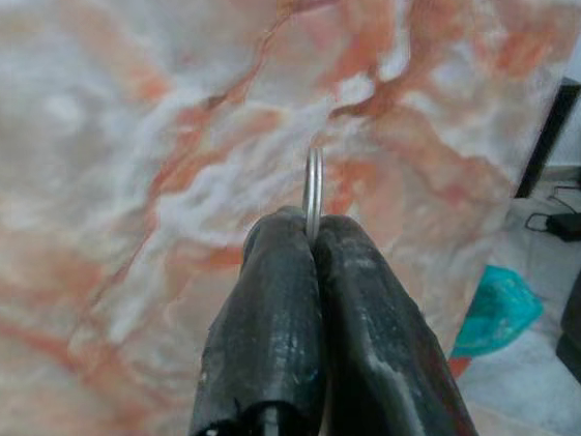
Which is further off, the spot at pixel (287, 254) or the spot at pixel (362, 58)? Reply in plain English. -> I think the spot at pixel (362, 58).
What's the distance between the spot at pixel (510, 163) and the spot at pixel (116, 15)? Reply in plain English. -> About 323 millimetres.
Could you estimate how far the spot at pixel (116, 15) is from the camera? Reply in plain English. -> Maybe 239 millimetres.
From the camera's point of view, which is nearer: the spot at pixel (393, 224) or the spot at pixel (146, 374)? Reply in plain English. -> The spot at pixel (393, 224) is the nearer one.
